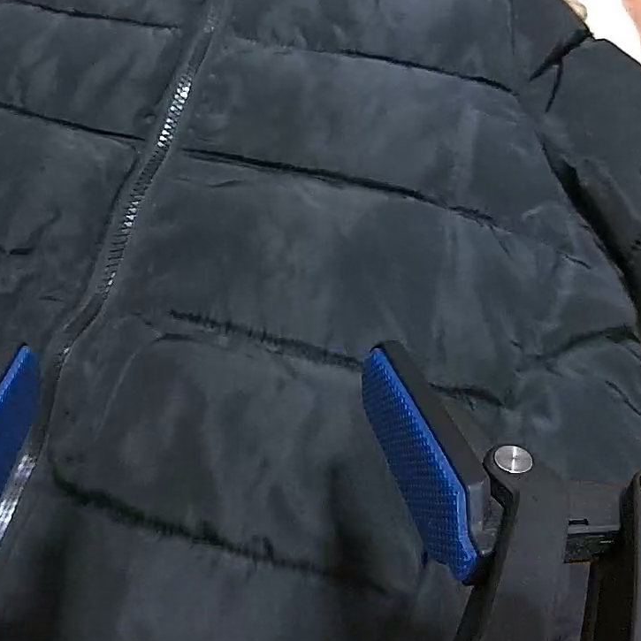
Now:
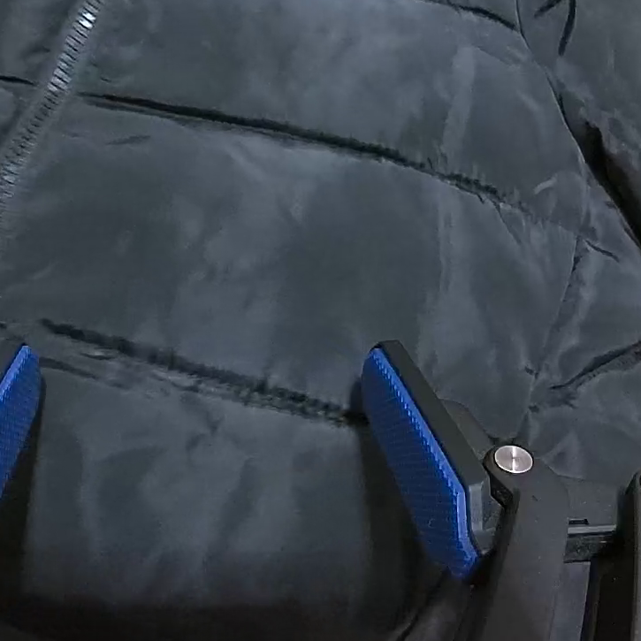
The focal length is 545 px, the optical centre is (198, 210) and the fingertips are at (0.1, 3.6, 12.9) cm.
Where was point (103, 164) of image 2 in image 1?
[207, 201]
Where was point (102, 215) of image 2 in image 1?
[209, 236]
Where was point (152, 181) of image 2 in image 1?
[246, 212]
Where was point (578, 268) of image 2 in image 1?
[556, 273]
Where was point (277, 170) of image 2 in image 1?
[332, 204]
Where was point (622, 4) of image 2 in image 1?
[603, 65]
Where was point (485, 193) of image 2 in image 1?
[483, 219]
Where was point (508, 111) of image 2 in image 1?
[503, 158]
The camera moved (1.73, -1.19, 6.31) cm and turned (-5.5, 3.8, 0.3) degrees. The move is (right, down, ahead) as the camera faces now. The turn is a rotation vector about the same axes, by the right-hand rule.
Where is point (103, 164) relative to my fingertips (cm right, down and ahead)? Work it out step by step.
In image 1: (207, 201)
Lens distortion: small
Corrected for the turn = (207, 201) rotated by (5.5, -3.8, -0.3) degrees = (171, 148)
Disparity in x = 171 - 103 = 68 px
Pixels from centre = 171 - 198 = -27 px
Depth = (focal length * move right - pixels from centre * move ahead) / disparity = (545 * 1.73 - (-27) * 6.31) / 68 = (942.85 - (-170.37)) / 68 = 1113.22 / 68 = 16.4 cm
Right of the camera = (x - centre x) * depth / focal length = (103 - 198) * 16.4 / 545 = -2.9 cm
Down from the camera = (y - centre y) * depth / focal length = (164 - 210) * 16.4 / 545 = -1.4 cm
Offset = (right, down, depth) - fingertips = (-2.9, -1.4, 16.4) - (0.1, 3.6, 12.9) = (-3.0, -5.0, 3.5) cm
Between the fingers? no
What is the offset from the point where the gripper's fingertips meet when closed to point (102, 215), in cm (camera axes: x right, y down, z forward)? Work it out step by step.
In image 1: (209, 236)
Lens distortion: small
Corrected for the turn = (209, 236) rotated by (5.5, -3.8, -0.3) degrees = (173, 184)
Disparity in x = 173 - 102 = 71 px
Pixels from centre = 173 - 198 = -25 px
Depth = (focal length * move right - pixels from centre * move ahead) / disparity = (545 * 1.73 - (-25) * 6.31) / 71 = (942.85 - (-157.75)) / 71 = 1100.6 / 71 = 15.5 cm
Right of the camera = (x - centre x) * depth / focal length = (102 - 198) * 15.5 / 545 = -2.7 cm
Down from the camera = (y - centre y) * depth / focal length = (215 - 210) * 15.5 / 545 = 0.1 cm
Offset = (right, down, depth) - fingertips = (-2.7, 0.1, 15.5) - (0.1, 3.6, 12.9) = (-2.8, -3.5, 2.6) cm
Between the fingers? no
